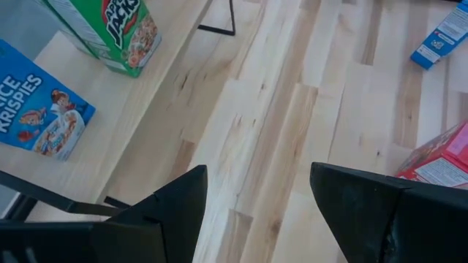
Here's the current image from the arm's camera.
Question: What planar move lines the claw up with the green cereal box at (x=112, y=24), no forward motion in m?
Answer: left: 0.14; up: 0.08

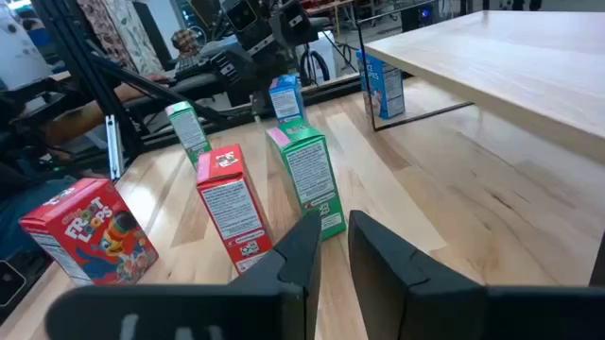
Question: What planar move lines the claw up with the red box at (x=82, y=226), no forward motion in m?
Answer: left: 0.23; down: 0.10

